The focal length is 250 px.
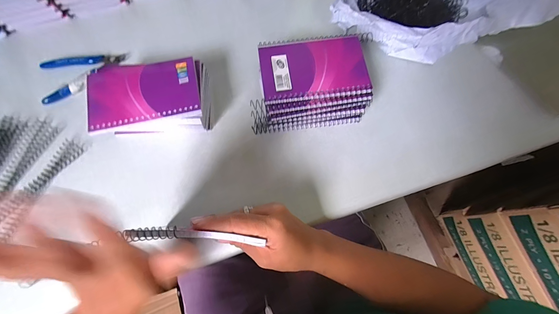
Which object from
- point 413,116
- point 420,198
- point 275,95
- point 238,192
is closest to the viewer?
point 275,95

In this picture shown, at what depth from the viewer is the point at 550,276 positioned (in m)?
0.580

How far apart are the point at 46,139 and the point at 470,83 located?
2.022ft

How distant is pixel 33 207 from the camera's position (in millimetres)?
313

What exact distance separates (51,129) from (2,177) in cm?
8.1

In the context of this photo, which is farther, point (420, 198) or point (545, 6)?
point (420, 198)

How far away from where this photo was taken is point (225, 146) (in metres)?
0.341

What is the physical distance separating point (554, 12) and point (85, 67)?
0.660 meters

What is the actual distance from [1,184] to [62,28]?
25.5 cm

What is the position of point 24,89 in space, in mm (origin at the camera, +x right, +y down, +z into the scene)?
(-375, -99, 366)

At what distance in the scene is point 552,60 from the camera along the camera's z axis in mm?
396

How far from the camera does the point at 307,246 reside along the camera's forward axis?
25.8cm

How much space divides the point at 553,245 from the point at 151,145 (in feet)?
2.783

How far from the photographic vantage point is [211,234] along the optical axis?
0.756ft

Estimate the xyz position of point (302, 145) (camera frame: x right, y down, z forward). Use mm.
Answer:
(32, -16, 341)

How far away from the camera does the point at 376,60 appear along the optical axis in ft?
1.238

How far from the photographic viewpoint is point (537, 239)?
23.29 inches

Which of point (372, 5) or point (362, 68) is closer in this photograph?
point (362, 68)

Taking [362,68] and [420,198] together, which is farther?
[420,198]

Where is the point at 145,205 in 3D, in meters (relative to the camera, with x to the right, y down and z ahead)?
(-0.172, 0.063, 0.318)

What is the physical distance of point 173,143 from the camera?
34.4cm

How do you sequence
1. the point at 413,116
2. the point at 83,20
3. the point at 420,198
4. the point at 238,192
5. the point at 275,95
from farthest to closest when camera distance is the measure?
the point at 420,198, the point at 83,20, the point at 413,116, the point at 238,192, the point at 275,95

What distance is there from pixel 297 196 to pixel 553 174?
35.11 inches
